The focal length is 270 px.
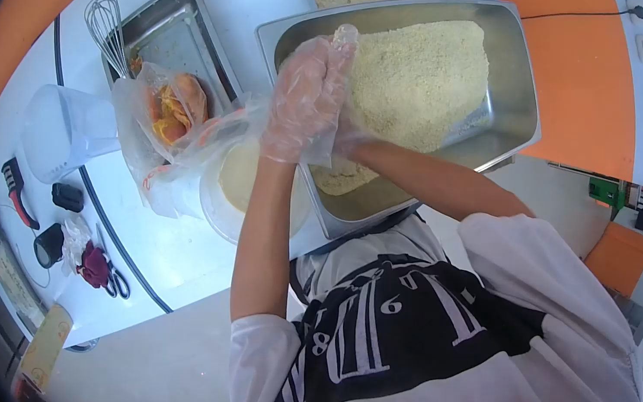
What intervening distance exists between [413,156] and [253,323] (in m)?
0.292

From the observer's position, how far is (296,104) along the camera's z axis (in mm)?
275

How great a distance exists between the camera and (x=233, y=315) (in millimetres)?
307

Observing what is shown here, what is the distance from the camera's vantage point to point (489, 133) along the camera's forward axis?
1.850 ft

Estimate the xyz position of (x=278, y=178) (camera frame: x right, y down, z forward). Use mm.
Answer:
(-48, -24, 293)

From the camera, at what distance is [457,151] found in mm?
523

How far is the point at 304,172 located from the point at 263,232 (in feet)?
0.348

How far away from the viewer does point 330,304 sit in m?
0.366

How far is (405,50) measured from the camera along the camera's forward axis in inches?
16.90

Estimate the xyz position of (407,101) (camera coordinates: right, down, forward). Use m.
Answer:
(0.154, -0.181, 0.442)

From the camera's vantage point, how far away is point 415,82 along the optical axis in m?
0.430

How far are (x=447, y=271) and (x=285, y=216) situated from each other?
9.02 inches

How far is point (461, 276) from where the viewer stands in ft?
0.969

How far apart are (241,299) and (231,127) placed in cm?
23.9

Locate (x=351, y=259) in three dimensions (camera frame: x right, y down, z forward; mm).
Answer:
(54, 111, 487)

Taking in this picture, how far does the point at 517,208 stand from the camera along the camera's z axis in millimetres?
247
